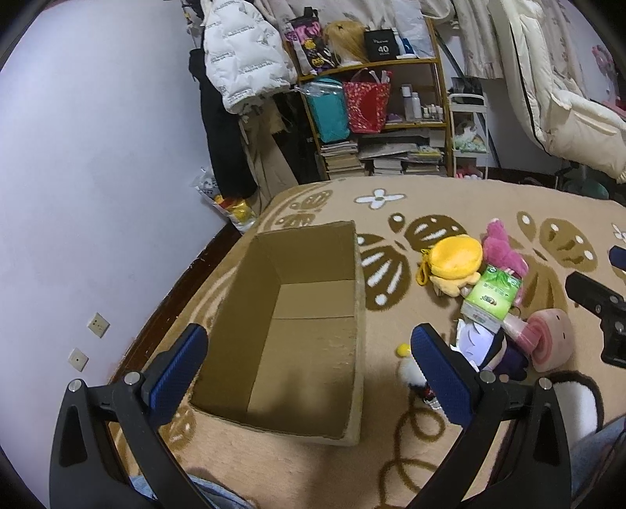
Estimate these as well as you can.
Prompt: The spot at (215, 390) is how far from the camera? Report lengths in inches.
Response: 8 inches

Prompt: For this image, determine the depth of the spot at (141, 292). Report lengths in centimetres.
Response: 96 centimetres

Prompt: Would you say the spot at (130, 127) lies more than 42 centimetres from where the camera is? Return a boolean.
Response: true

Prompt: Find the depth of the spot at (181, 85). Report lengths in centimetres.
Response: 95 centimetres

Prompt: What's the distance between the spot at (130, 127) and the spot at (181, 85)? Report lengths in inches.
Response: 16 inches

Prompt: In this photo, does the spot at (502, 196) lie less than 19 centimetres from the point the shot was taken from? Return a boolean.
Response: false

